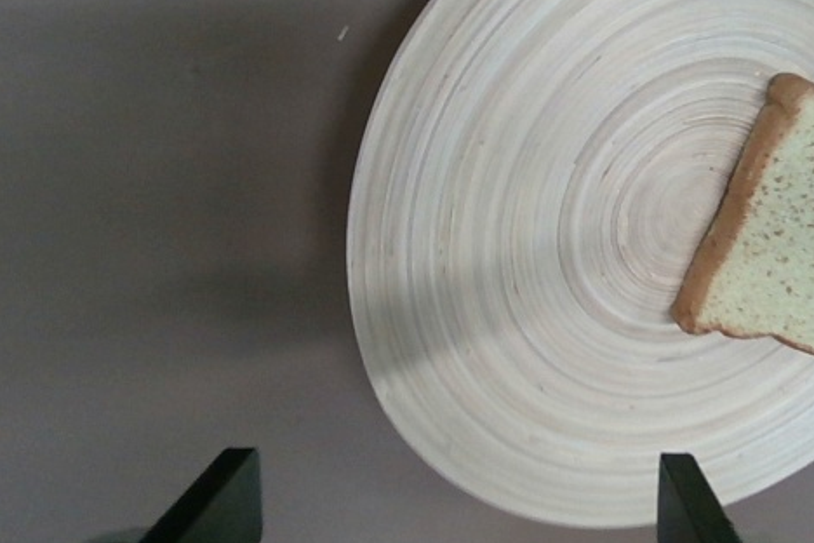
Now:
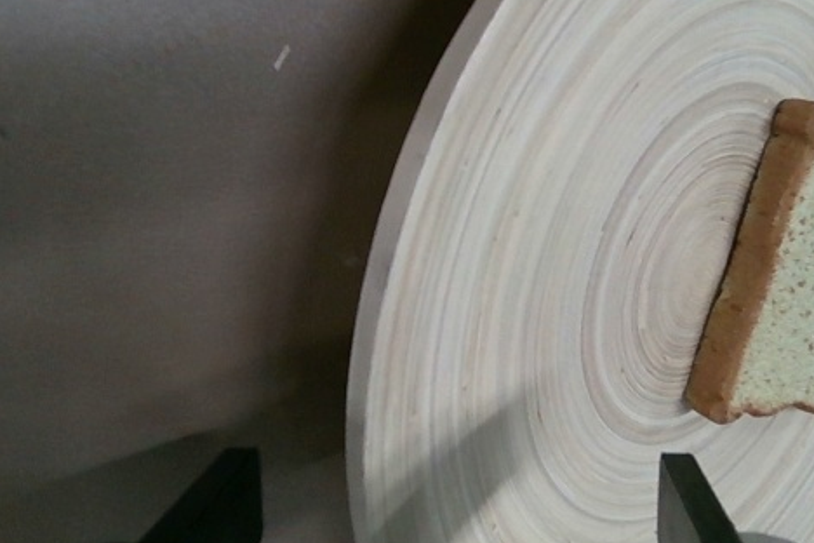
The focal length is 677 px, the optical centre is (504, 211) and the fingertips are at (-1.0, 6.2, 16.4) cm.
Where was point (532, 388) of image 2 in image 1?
[508, 268]
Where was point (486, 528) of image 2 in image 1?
[461, 351]
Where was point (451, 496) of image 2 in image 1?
[429, 321]
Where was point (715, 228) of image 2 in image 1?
[703, 176]
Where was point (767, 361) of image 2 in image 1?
[739, 292]
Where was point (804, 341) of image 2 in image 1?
[781, 283]
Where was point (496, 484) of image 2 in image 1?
[473, 326]
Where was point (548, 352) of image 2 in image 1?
[524, 245]
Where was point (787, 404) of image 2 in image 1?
[762, 333]
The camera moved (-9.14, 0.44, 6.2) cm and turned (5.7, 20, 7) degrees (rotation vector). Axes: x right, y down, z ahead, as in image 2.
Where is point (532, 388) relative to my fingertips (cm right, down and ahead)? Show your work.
Same point in image 1: (508, 268)
Lens distortion: small
Without the rotation = (508, 268) rotated by (-5.7, -20, -7) degrees = (273, 357)
Disparity in x = 273 - 532 = -259 px
Pixels from centre = 273 - 504 = -231 px
Depth = (focal length * move right - pixels from centre * move ahead) / disparity = (677 * (-9.14) - (-231) * 6.2) / (-259) = (-6187.78 - (-1432.2)) / (-259) = -4755.58 / (-259) = 18.4 cm
Right of the camera = (x - centre x) * depth / focal length = (532 - 504) * 18.4 / 677 = 0.8 cm
Down from the camera = (y - centre y) * depth / focal length = (388 - 211) * 18.4 / 677 = 4.8 cm
Offset = (right, down, depth) - fingertips = (0.8, 4.8, 18.4) - (-1.0, 6.2, 16.4) = (1.8, -1.4, 2.0) cm
Between the fingers? no
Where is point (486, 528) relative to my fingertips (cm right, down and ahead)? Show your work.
Same point in image 1: (461, 351)
Lens distortion: small
Without the rotation = (461, 351) rotated by (-5.7, -20, -7) degrees = (228, 459)
Disparity in x = 228 - 486 = -258 px
Pixels from centre = 228 - 504 = -276 px
Depth = (focal length * move right - pixels from centre * move ahead) / disparity = (677 * (-9.14) - (-276) * 6.2) / (-258) = (-6187.78 - (-1711.2)) / (-258) = -4476.58 / (-258) = 17.4 cm
Right of the camera = (x - centre x) * depth / focal length = (486 - 504) * 17.4 / 677 = -0.5 cm
Down from the camera = (y - centre y) * depth / focal length = (528 - 211) * 17.4 / 677 = 8.1 cm
Offset = (right, down, depth) - fingertips = (-0.5, 8.1, 17.4) - (-1.0, 6.2, 16.4) = (0.5, 1.9, 1.0) cm
Between the fingers? no
